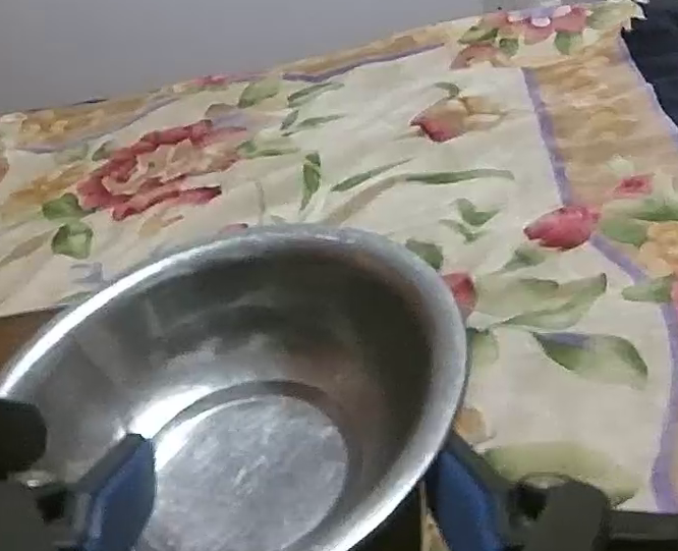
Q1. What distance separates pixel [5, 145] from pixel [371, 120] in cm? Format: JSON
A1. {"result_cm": 71.3}

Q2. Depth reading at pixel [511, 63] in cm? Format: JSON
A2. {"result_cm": 108.5}

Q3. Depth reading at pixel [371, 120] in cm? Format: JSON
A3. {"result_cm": 105.5}

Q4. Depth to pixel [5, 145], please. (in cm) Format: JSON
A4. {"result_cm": 130.0}

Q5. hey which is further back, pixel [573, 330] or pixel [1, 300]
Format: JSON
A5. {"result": "pixel [1, 300]"}

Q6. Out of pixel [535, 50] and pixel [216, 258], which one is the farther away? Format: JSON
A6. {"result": "pixel [535, 50]"}

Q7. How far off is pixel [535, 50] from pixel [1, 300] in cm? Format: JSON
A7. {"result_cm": 84.7}

